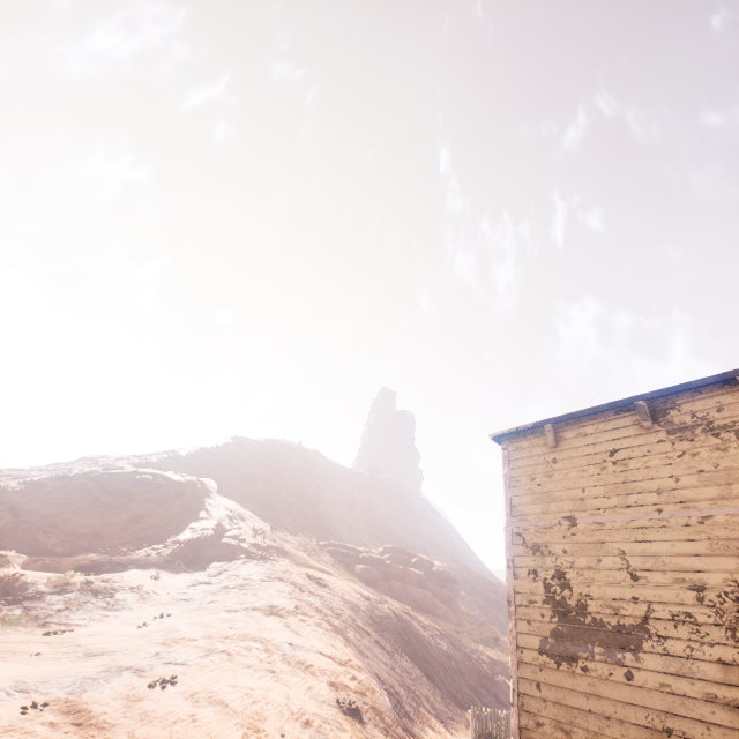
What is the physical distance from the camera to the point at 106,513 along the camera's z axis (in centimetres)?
2577

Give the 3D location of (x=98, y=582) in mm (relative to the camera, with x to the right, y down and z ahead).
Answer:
(-12263, 9648, 16734)

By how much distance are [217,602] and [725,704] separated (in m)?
17.2

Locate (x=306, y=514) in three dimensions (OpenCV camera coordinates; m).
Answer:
(-6.83, 15.72, 40.09)

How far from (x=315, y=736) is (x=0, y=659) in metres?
8.62

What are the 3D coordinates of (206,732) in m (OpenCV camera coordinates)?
(-3.31, 7.35, 7.48)

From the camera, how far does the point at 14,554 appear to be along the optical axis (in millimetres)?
18641

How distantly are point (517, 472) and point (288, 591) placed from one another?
14.6 meters

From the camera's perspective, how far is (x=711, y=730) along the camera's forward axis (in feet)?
15.1

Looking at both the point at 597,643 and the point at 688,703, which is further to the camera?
the point at 597,643

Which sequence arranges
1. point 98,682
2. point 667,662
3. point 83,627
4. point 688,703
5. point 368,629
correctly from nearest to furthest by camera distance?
1. point 688,703
2. point 667,662
3. point 98,682
4. point 83,627
5. point 368,629

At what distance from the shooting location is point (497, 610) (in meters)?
45.6

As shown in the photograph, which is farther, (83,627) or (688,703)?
(83,627)

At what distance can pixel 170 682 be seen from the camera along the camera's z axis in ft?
30.3

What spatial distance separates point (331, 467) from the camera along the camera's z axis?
63938mm

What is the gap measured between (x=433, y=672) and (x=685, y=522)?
17.3 meters

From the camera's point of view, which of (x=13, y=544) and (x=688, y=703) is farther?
(x=13, y=544)

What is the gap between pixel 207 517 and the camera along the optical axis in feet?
86.3

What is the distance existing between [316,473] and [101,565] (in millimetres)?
33505

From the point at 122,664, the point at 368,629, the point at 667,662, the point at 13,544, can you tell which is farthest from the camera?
the point at 13,544

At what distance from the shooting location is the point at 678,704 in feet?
16.1

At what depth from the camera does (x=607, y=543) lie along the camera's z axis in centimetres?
643

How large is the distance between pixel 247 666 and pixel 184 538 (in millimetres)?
14596
